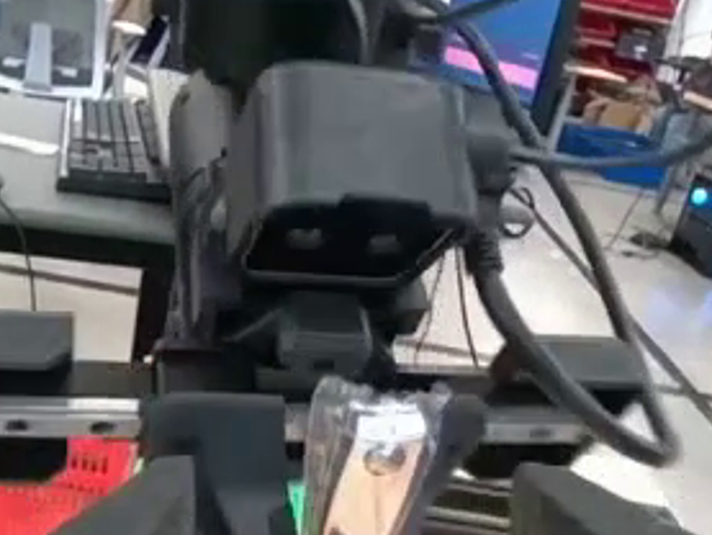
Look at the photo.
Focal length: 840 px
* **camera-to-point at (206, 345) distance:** 0.21 meters
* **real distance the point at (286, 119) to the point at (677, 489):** 2.70 meters
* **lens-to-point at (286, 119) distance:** 0.17 meters
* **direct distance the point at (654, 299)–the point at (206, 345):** 4.33 meters
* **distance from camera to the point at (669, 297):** 4.36 meters
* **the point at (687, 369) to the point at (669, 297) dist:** 0.91 meters
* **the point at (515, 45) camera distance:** 0.86 meters
